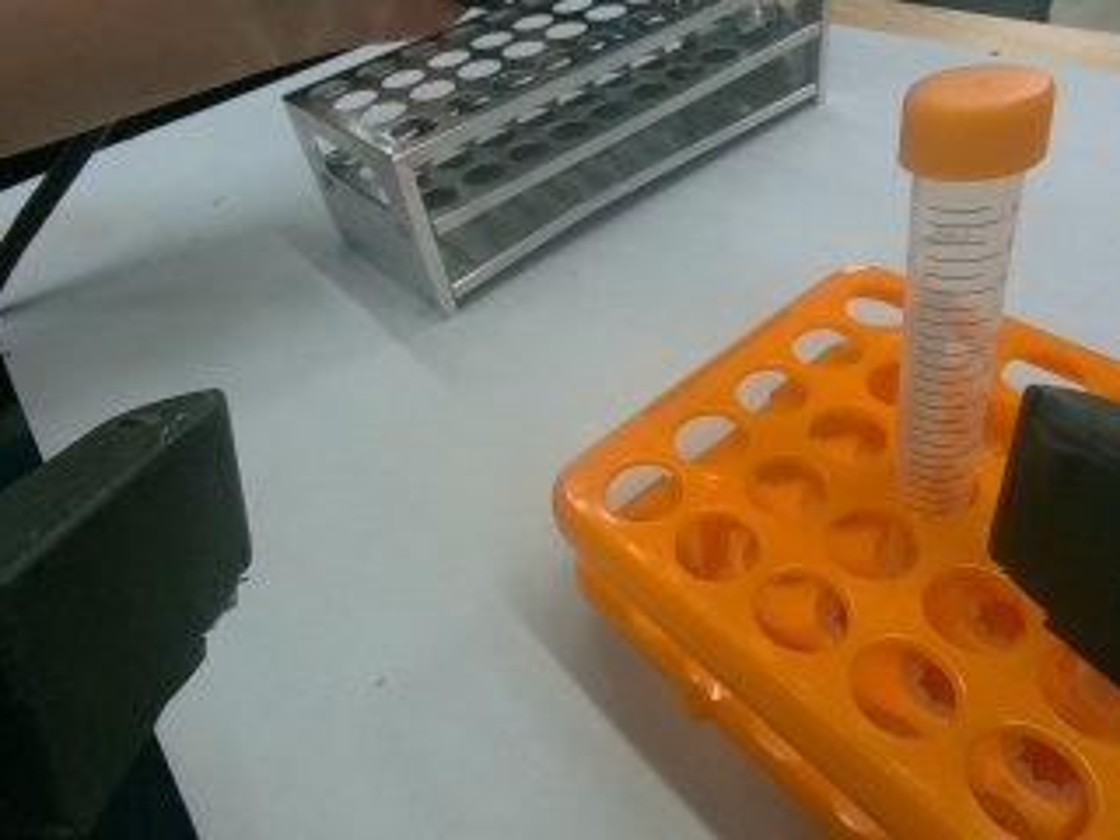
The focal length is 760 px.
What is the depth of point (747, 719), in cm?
15.8
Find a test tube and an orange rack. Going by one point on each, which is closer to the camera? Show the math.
Test tube: at (978, 110), depth: about 11.1 cm
Orange rack: at (834, 621), depth: about 15.1 cm
Depths: 11.1 < 15.1
Closer: test tube
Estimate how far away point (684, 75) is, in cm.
35.4
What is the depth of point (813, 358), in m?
0.21
